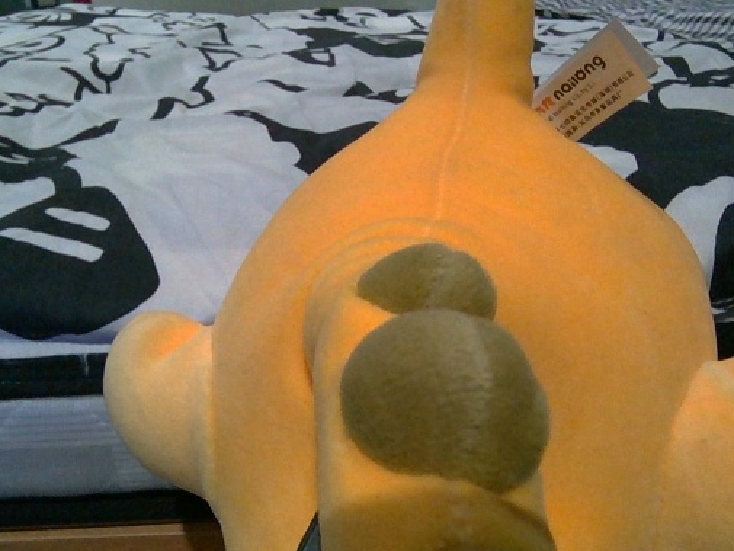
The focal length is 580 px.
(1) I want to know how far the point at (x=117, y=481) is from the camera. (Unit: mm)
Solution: Estimated at 234 millimetres.
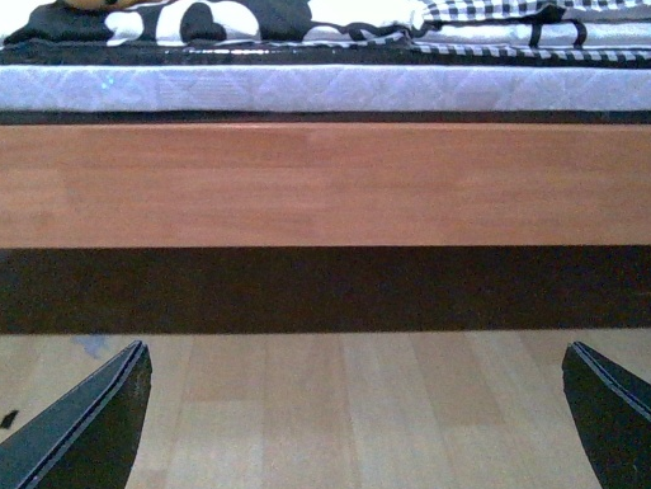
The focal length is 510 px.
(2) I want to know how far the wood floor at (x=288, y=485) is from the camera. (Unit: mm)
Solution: Estimated at 672 millimetres.
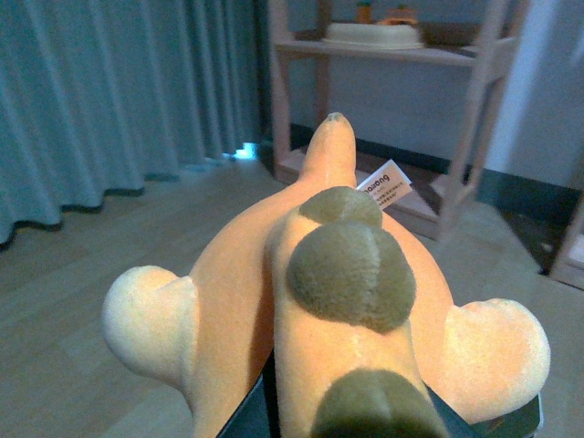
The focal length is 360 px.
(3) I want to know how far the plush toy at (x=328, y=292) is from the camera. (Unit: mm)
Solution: Estimated at 65 millimetres.
